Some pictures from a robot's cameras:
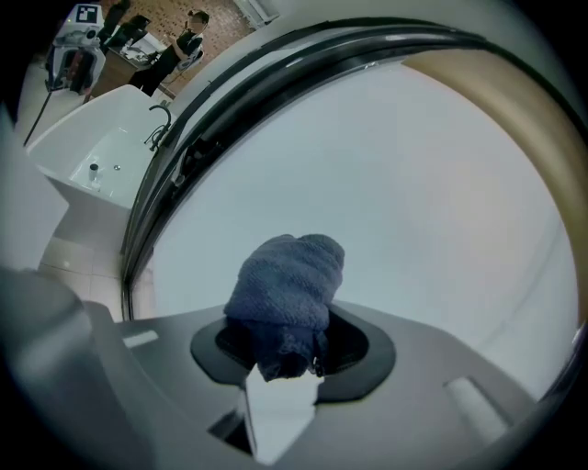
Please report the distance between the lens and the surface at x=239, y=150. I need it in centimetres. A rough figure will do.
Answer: 23 centimetres
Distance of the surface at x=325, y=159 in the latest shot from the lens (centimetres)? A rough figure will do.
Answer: 14 centimetres
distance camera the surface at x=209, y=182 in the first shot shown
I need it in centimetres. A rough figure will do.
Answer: 25 centimetres
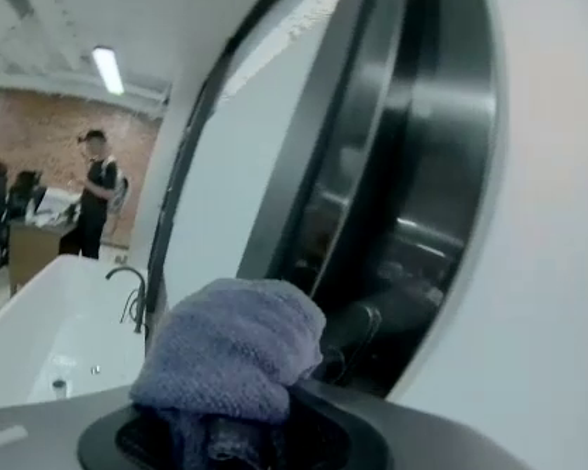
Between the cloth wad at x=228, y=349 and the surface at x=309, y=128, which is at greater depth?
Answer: the surface at x=309, y=128
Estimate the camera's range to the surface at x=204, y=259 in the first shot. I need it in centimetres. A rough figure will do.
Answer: 19 centimetres
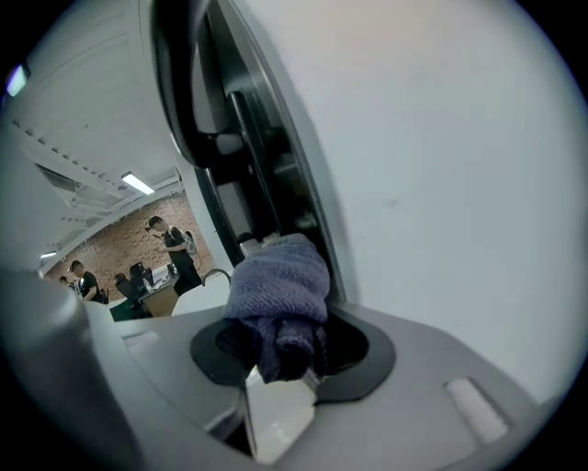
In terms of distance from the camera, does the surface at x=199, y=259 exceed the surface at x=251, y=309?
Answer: yes
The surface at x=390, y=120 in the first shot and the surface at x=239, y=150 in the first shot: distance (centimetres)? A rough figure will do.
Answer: 24 centimetres
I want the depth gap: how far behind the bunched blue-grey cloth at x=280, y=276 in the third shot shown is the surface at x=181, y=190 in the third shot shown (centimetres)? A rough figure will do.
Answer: 277 centimetres
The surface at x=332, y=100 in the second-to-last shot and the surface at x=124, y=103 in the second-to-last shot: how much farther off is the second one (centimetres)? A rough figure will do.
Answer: 231 centimetres
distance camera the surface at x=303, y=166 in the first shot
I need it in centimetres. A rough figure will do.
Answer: 15 centimetres
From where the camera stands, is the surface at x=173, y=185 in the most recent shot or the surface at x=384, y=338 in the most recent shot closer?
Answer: the surface at x=384, y=338 in the most recent shot
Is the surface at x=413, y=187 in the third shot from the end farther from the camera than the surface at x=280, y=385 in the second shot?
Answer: yes
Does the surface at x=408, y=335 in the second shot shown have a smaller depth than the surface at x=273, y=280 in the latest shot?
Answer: no
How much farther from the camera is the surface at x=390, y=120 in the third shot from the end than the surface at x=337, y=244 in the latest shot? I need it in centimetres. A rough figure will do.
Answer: 3 centimetres
